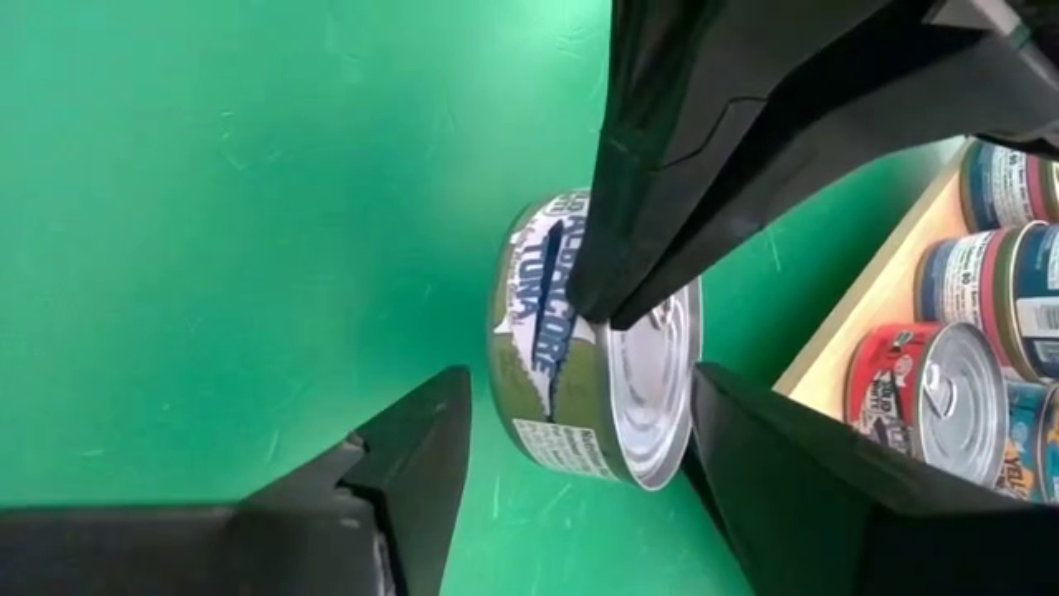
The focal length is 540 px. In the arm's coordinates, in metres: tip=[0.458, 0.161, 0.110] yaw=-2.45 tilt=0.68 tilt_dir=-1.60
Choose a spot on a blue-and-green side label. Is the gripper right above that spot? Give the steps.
Blue-and-green side label: pixel (546, 331)
Going straight down, the gripper lands at: (567, 388)
Gap right in the picture ≈ -0.002 m
Gap up in the picture ≈ 0.012 m
Picture right, in the arm's axes = (cos(yaw), sin(yaw)) = (cos(-2.45), sin(-2.45)) = (-0.770, -0.638)
Picture up, in the arm's axes = (-sin(yaw), cos(yaw)) = (0.638, -0.770)
Move = gap right * picture right + gap up * picture up = -0.002 * (-0.770, -0.638) + 0.012 * (0.638, -0.770) = (0.009, -0.008) m
Target = tip + move = (0.458, 0.161) + (0.009, -0.008) = (0.467, 0.153) m
Length of the move = sqrt(0.009^2 + (-0.008)^2) = 0.012 m
Lined up (within 0.02 m)? 0.012 < 0.02, so yes
